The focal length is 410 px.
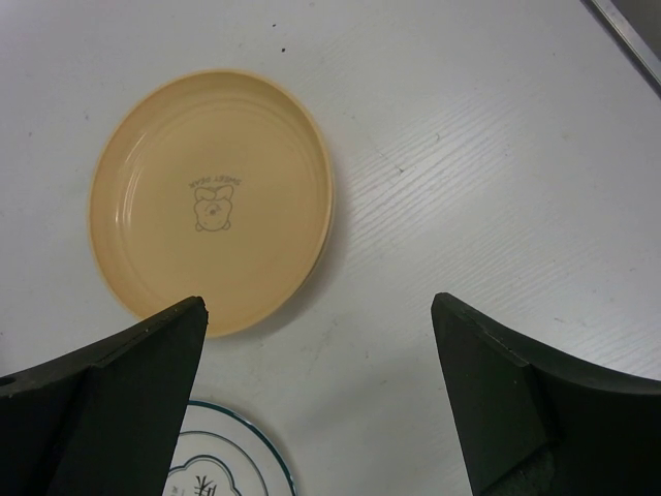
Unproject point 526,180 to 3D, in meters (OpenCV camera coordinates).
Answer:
(0.140, -0.051, 0.294)

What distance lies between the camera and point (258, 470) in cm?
31.8

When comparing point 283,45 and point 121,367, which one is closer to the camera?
point 121,367

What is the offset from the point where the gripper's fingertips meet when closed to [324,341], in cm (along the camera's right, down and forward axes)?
(-0.1, 5.0, 16.5)

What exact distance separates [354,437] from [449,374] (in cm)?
20.8

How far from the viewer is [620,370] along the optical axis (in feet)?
0.91

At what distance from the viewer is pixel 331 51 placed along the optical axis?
1.057ft

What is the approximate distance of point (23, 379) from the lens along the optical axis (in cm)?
7.6

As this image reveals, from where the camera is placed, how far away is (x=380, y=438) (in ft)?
1.00

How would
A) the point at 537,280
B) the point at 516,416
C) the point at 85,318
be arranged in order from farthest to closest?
1. the point at 85,318
2. the point at 537,280
3. the point at 516,416

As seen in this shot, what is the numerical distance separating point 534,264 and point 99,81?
390 millimetres

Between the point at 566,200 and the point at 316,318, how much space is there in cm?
20.1

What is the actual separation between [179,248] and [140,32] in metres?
0.20

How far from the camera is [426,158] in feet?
1.00

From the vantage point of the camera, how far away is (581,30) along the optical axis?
0.957 ft

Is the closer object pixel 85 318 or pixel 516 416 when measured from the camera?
pixel 516 416

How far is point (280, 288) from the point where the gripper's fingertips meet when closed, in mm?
146

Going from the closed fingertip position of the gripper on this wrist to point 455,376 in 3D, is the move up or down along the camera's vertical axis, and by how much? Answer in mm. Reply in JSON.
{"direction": "down", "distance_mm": 18}

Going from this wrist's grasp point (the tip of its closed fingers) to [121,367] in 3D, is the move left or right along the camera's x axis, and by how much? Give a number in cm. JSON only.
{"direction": "left", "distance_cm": 4.2}

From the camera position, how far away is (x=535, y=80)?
295 mm

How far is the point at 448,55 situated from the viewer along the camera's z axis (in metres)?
0.31

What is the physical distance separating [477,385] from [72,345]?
363mm

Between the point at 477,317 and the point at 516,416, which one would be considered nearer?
the point at 516,416

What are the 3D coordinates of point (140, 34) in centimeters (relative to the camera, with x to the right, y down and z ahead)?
(-16.7, -18.8, 35.1)

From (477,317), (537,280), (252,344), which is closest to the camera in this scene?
(477,317)

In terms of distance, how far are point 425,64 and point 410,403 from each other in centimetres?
25.5

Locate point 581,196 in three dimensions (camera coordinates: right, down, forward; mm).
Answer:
(177, -38, 287)
